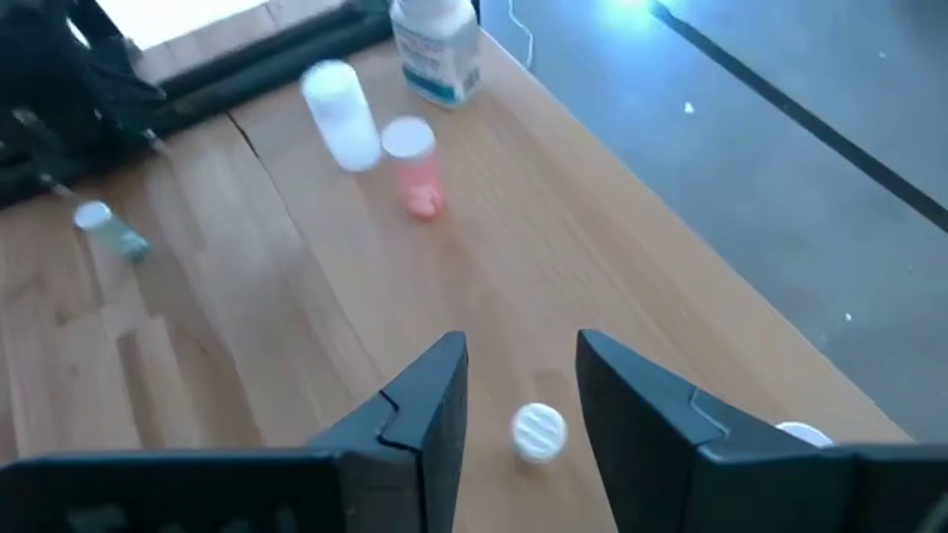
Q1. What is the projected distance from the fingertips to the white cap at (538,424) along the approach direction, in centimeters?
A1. 4cm

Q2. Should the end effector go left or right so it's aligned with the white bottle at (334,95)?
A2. left

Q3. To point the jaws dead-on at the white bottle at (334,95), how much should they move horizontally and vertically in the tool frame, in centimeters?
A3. left: 10cm and up: 5cm

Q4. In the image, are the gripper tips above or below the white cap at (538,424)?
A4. above

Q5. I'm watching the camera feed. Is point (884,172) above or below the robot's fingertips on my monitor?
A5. above

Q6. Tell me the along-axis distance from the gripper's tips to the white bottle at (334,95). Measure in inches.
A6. 7in

